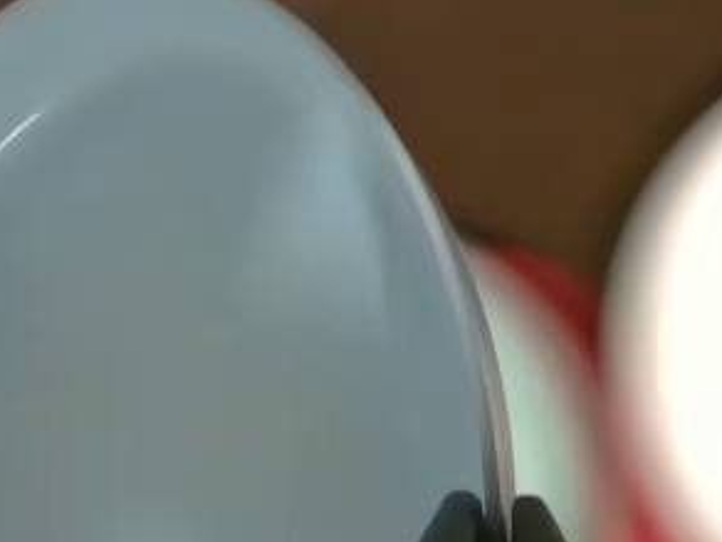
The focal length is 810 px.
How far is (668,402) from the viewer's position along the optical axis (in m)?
0.230

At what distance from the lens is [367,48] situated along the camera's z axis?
0.302 m

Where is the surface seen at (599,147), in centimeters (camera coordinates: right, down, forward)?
(8.0, -4.1, 25.8)

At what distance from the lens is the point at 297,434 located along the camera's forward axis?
0.118 meters

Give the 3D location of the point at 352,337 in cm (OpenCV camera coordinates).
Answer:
(-0.1, 0.9, 11.2)

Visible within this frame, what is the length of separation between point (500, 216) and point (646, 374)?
0.074 meters

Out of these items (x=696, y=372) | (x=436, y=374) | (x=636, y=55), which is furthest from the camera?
(x=636, y=55)

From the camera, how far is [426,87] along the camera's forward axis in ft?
0.949

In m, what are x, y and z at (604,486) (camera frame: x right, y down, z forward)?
(0.078, 0.069, 0.249)

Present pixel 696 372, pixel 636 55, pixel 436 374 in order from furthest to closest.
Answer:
pixel 636 55, pixel 696 372, pixel 436 374

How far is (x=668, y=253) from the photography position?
23.2 cm

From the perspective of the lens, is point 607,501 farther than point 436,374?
Yes

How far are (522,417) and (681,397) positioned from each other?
0.174 feet

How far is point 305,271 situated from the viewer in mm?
114

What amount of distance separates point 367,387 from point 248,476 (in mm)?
24

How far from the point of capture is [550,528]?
8.1 centimetres

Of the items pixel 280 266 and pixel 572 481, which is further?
pixel 572 481

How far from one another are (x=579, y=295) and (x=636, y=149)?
0.169 feet

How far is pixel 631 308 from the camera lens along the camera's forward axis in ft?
0.810

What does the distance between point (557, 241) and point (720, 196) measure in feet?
0.187

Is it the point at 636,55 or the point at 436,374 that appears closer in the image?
the point at 436,374

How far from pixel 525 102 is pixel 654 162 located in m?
0.050

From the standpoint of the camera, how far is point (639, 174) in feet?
0.825
